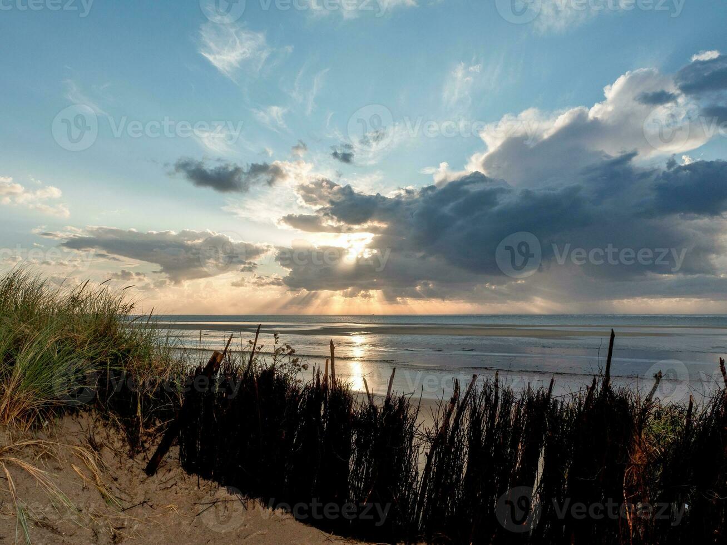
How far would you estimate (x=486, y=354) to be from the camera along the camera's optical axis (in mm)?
19641

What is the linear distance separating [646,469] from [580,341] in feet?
86.5

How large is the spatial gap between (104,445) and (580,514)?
4316 mm

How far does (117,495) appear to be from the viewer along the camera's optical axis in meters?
3.86

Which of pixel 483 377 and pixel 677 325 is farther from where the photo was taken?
pixel 677 325

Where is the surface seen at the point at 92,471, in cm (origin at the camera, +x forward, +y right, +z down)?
(387, -243, 178)

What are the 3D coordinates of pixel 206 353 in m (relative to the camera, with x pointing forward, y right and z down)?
(16.48, -6.01, 3.09)

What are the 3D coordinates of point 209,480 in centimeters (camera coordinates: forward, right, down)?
(426, -151, 205)

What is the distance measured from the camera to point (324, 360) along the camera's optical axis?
56.9ft

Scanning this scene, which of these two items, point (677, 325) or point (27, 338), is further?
point (677, 325)

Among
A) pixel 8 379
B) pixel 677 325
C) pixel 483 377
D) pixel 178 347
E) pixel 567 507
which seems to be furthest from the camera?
pixel 677 325

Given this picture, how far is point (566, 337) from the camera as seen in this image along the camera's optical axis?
3100 cm

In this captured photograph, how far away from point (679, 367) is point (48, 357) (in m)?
18.9

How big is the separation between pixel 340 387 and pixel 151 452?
7.24 ft

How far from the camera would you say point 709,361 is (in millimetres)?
17312

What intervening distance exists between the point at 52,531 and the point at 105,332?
2.58 metres

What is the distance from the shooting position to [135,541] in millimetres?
3535

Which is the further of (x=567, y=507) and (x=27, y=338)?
(x=27, y=338)

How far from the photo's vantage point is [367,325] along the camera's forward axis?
53062mm

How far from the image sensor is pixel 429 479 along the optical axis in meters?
3.66

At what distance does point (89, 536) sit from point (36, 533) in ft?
1.18

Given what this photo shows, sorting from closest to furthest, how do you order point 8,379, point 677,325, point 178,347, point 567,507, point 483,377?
point 567,507 < point 8,379 < point 178,347 < point 483,377 < point 677,325

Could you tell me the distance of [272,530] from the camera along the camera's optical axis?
12.7 feet
